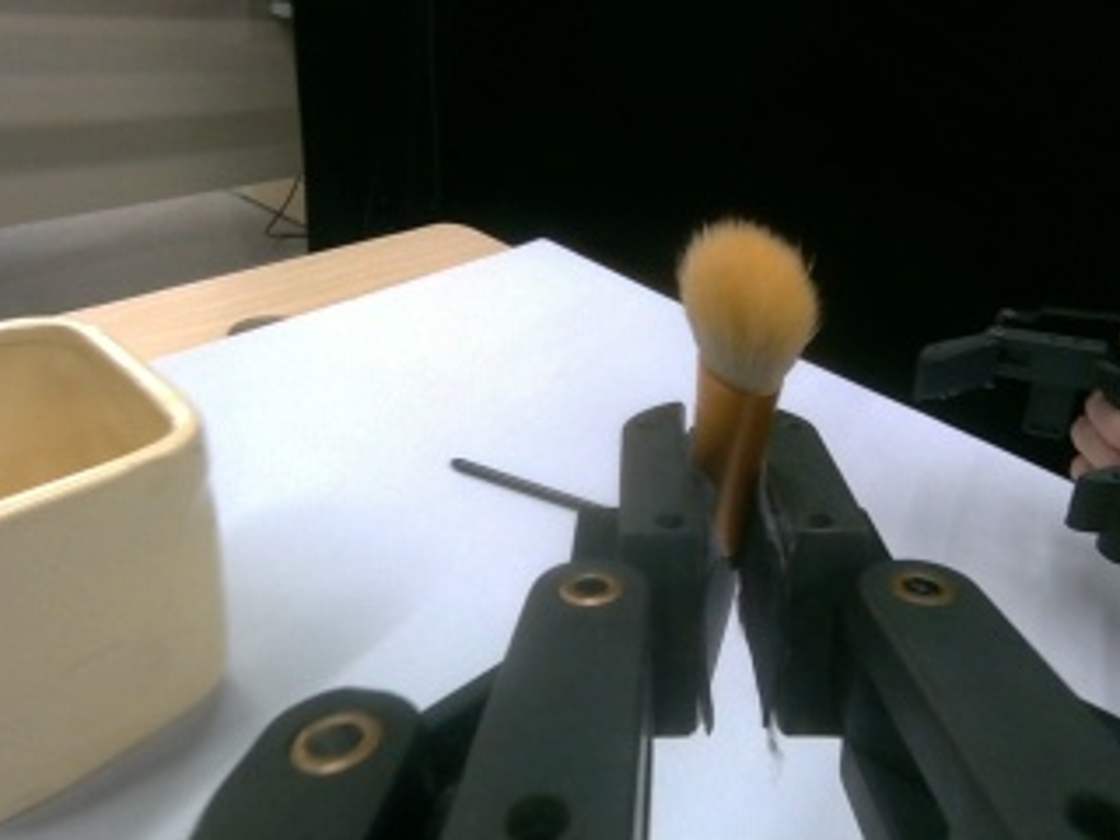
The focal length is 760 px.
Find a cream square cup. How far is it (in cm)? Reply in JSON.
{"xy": [61, 568], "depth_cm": 18.0}
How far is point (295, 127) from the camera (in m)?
1.675
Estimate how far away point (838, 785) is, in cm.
28.2
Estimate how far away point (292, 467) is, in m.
0.355
